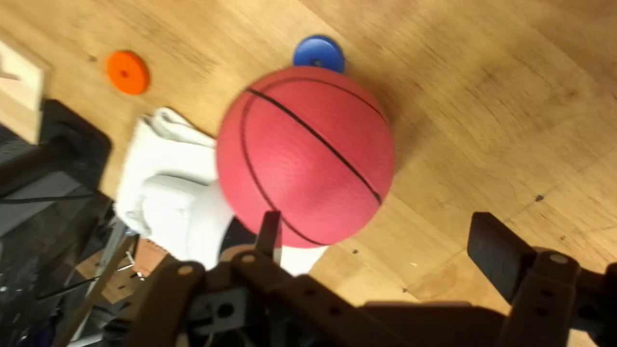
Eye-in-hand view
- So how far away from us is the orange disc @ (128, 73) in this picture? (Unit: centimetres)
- That's 29.5cm.
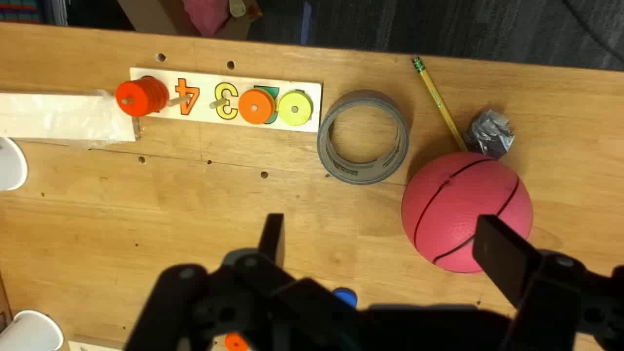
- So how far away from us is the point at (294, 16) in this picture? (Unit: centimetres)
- That's 124.0cm.
